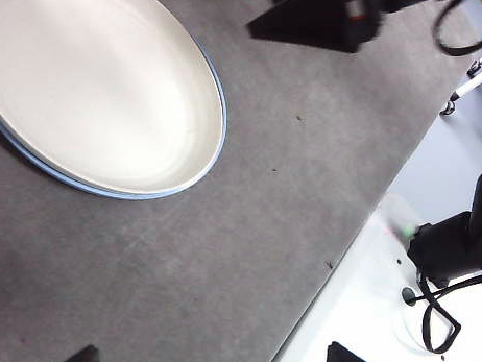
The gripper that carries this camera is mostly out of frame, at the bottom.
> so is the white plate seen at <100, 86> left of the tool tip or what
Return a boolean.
true
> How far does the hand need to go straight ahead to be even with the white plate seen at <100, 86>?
Estimated 29.8 centimeters.
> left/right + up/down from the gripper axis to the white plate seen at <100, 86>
The gripper should go 9.3 centimeters left and 5.6 centimeters up.
